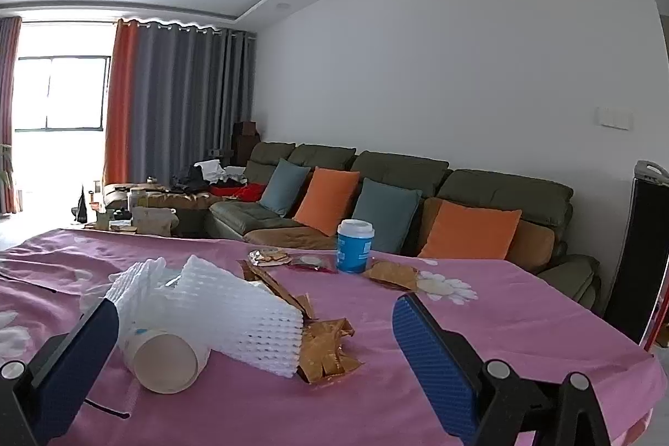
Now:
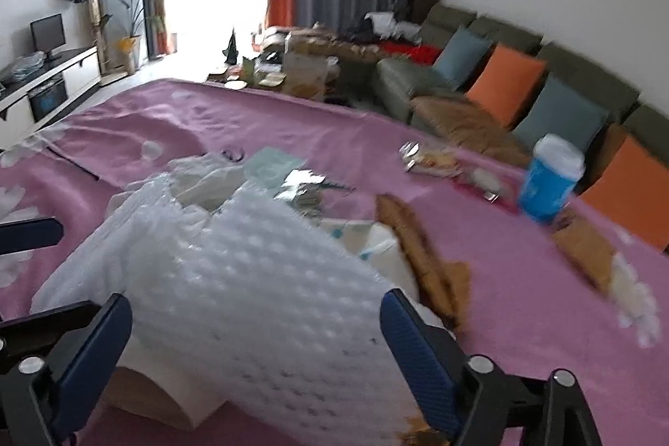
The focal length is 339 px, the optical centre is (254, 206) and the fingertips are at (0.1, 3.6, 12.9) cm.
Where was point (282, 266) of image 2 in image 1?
[218, 286]
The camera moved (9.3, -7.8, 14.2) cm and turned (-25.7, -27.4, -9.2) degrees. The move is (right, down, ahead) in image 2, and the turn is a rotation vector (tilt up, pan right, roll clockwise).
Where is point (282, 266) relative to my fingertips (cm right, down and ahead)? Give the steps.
Same point in image 1: (218, 286)
Lens distortion: small
Without the rotation = (218, 286) rotated by (25.7, 27.4, 9.2) degrees = (388, 136)
Parallax in y = 136 - 266 = -130 px
Pixels from centre = 136 - 206 = -70 px
Depth = (focal length * move down - pixels from centre * move ahead) / parallax = (339 * (-7.8) - (-70) * 14.2) / (-130) = (-2644.2 - (-994)) / (-130) = -1650.2 / (-130) = 12.7 cm
Right of the camera = (x - centre x) * depth / focal length = (282 - 254) * 12.7 / 339 = 1.0 cm
Down from the camera = (y - centre y) * depth / focal length = (266 - 206) * 12.7 / 339 = 2.2 cm
From the fingertips = (right, down, depth) - fingertips = (1.0, 2.2, 12.7) - (0.1, 3.6, 12.9) = (0.9, -1.4, -0.2) cm
Between the fingers? maybe
